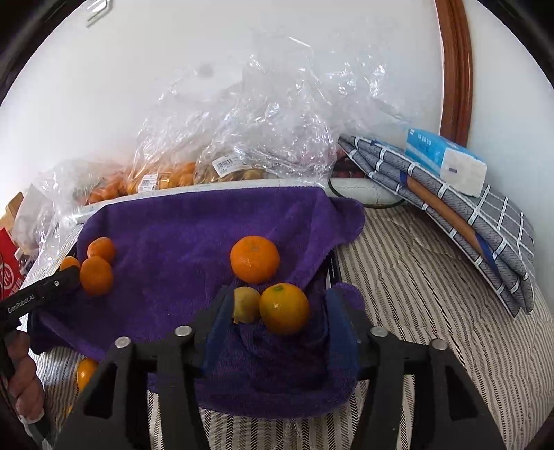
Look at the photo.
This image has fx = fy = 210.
In this picture, how far from the camera is the surface at x=407, y=243? Tell me briefly. Answer: Depth: 203 mm.
In this picture, how far from the camera is the surface at x=271, y=367? Tell me briefly. Answer: Depth: 117 mm.
In this picture, how far from the camera is the surface at x=338, y=329? Tell me briefly. Answer: Depth: 94 mm.
In this picture, how far from the camera is the surface at x=215, y=156? Tell me briefly. Answer: Depth: 300 mm.
In this picture, how far from the camera is the surface at x=387, y=210? Tell me briefly. Answer: Depth: 249 mm.
